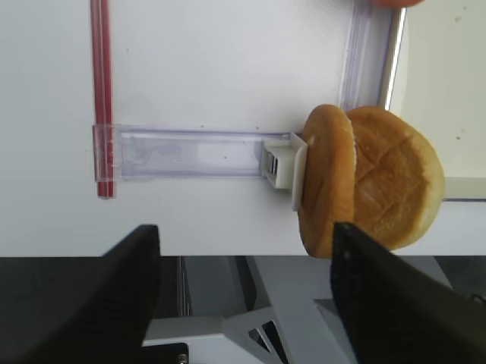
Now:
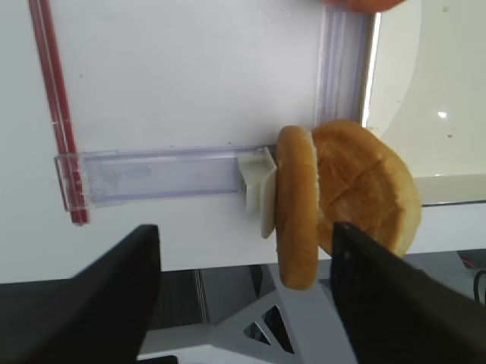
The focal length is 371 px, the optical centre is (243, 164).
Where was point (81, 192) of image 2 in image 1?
[112, 164]
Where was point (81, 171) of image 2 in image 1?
[115, 143]
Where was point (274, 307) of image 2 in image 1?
[270, 322]
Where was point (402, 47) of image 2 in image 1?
[420, 51]
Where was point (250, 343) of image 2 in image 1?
[254, 345]
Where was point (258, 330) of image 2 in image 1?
[259, 336]
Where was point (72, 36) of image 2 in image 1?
[126, 11]
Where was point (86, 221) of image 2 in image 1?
[112, 195]
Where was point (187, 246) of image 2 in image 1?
[206, 230]
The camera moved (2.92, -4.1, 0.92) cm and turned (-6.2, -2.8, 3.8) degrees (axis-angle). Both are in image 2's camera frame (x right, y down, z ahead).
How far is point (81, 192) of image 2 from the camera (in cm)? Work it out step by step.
Match in image 1: (112, 164)
Lens distortion: small
With the camera's turn undone = (112, 164) rotated by (6.2, 2.8, -3.8) degrees = (130, 132)
Shift in y = 132 - 192 = -60 px
Pixels from centre = 132 - 164 = -32 px
Depth = (focal length * move down - pixels from centre * move ahead) / shift = (371 * (-4.1) - (-32) * 0.92) / (-60) = (-1521.1 - (-29.44)) / (-60) = -1491.66 / (-60) = 24.9 cm
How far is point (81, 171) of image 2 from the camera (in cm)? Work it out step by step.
Match in image 1: (115, 143)
Lens distortion: small
With the camera's turn undone = (115, 143) rotated by (6.2, 2.8, -3.8) degrees = (131, 111)
Shift in y = 111 - 171 = -60 px
Pixels from centre = 111 - 164 = -53 px
Depth = (focal length * move down - pixels from centre * move ahead) / shift = (371 * (-4.1) - (-53) * 0.92) / (-60) = (-1521.1 - (-48.76)) / (-60) = -1472.34 / (-60) = 24.5 cm
